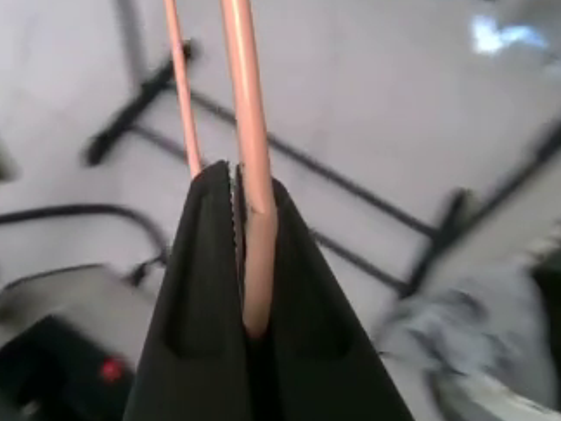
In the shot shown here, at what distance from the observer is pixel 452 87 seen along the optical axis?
141.7cm

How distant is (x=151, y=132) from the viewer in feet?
4.144

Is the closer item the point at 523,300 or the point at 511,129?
the point at 523,300

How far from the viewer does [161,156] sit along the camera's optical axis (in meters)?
1.244

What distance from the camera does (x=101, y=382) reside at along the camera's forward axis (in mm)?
769

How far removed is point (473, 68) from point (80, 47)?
0.972 m

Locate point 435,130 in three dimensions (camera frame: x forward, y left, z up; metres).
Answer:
(1.360, -0.349, 0.184)

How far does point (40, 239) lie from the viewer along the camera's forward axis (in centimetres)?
112.5

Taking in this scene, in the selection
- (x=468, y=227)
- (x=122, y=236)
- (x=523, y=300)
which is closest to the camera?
(x=523, y=300)

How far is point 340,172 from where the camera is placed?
128.6cm

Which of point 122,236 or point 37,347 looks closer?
point 37,347

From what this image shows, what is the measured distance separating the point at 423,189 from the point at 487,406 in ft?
1.947

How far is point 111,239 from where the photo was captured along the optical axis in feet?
3.760

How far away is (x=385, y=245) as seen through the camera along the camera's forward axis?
1223 millimetres

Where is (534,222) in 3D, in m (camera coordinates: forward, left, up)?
(1.294, -0.531, -0.025)

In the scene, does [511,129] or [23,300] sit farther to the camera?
[511,129]

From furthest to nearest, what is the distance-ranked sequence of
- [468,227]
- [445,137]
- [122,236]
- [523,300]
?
[445,137] → [122,236] → [468,227] → [523,300]

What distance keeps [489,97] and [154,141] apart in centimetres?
79.8

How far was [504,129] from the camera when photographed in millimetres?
1383

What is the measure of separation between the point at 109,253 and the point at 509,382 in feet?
2.483

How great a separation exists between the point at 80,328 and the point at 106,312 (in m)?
0.044

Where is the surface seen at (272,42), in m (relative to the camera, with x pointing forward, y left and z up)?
(1.416, 0.023, 0.423)

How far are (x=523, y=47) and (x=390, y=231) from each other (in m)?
0.631
